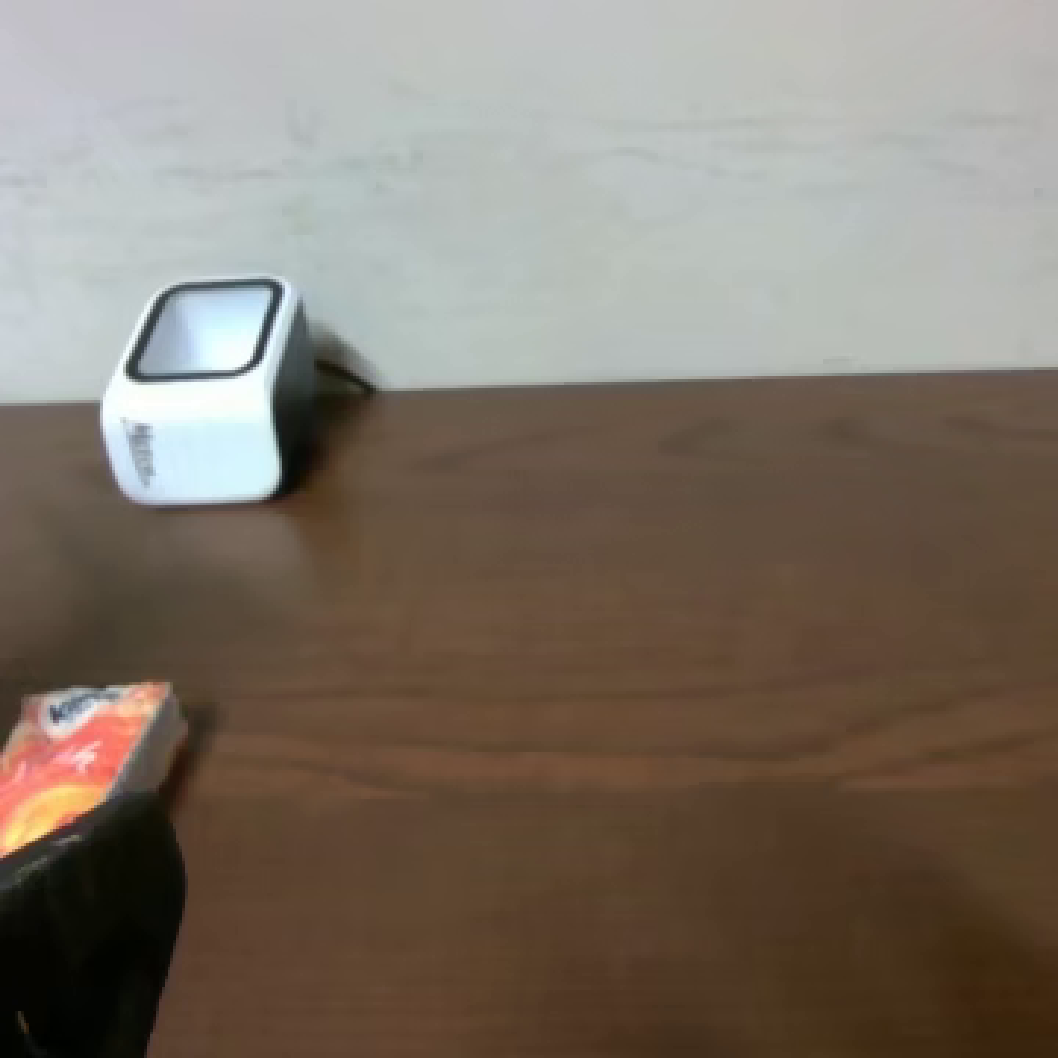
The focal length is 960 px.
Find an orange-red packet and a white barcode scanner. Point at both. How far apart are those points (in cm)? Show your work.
Orange-red packet: at (92, 739), depth ≈ 30.6 cm
White barcode scanner: at (210, 383), depth ≈ 47.5 cm
Difference in the image plane ≈ 14.5 cm
Depth difference = 47.5 − 30.6 = 16.9 cm
Distance = √(difference in the image plane² + depth difference²) = √(14.5² + 16.9²) = 22.3 cm
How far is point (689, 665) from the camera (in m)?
0.37
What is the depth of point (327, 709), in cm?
36.0
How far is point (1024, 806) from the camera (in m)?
0.30
